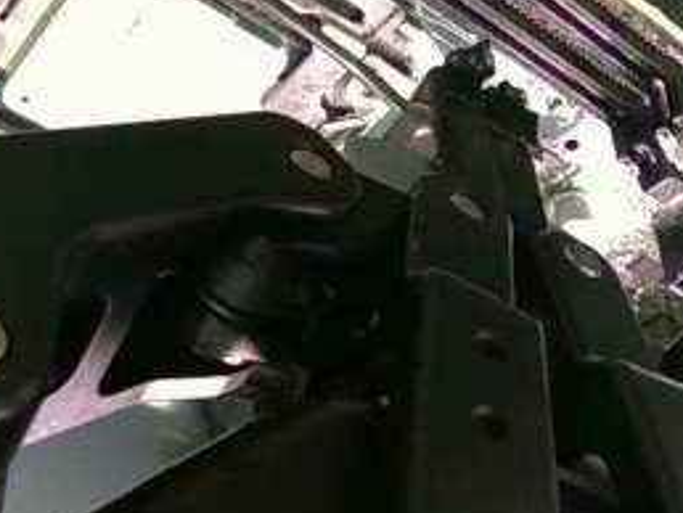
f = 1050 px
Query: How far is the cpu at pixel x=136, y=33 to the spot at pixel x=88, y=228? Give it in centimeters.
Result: 10.0 cm.
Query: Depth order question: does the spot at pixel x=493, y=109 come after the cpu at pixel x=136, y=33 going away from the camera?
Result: No.
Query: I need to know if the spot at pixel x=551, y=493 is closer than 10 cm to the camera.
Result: Yes.
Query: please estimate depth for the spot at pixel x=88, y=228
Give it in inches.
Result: 3.5 in.
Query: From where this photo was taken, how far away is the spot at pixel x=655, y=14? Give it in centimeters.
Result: 14.4 cm.
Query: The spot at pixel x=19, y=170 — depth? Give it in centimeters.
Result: 9.0 cm.
